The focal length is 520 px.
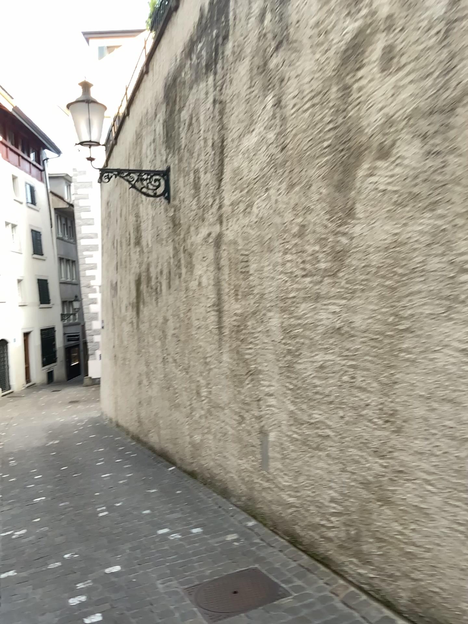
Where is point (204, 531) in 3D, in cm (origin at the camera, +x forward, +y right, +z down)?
(394, -21, 172)

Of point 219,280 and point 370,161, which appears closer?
point 370,161

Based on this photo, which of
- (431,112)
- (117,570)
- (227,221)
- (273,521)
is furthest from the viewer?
(227,221)

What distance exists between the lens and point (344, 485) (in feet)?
9.39

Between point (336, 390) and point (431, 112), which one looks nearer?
point (431, 112)

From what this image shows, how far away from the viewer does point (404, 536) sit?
93.8 inches

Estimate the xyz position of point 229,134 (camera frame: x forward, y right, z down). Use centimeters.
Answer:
(455, -3, -150)

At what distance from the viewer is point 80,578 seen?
3.42m

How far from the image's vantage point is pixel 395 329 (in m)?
2.42

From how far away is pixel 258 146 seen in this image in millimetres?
3924

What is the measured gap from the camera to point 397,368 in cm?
241

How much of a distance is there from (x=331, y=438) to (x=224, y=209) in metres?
2.42

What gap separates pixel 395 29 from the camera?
7.89 ft

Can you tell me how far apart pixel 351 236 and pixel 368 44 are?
3.15 ft

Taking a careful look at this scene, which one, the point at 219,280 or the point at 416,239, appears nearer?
the point at 416,239

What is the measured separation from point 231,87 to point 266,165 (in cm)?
118

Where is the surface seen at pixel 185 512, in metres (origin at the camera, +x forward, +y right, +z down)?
(4.45, -0.41, 1.77)

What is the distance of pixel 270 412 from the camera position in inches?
148

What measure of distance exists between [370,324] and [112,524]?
119 inches

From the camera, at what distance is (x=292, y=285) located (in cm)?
340

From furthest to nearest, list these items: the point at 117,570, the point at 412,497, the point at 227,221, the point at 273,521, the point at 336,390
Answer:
the point at 227,221, the point at 273,521, the point at 117,570, the point at 336,390, the point at 412,497

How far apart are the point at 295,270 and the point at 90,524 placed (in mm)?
2866

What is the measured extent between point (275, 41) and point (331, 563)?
346 centimetres
